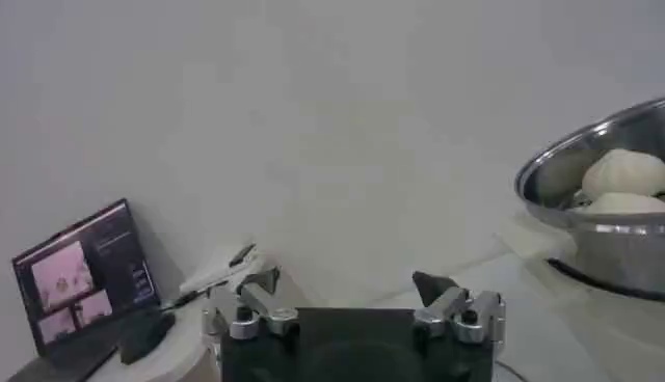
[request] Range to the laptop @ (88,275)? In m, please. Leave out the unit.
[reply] 0.811
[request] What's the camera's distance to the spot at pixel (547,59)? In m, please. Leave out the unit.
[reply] 0.571
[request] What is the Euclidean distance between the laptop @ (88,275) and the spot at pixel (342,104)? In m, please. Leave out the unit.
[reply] 0.720
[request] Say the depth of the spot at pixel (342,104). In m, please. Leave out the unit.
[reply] 0.654
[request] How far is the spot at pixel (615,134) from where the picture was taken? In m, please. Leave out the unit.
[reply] 0.418
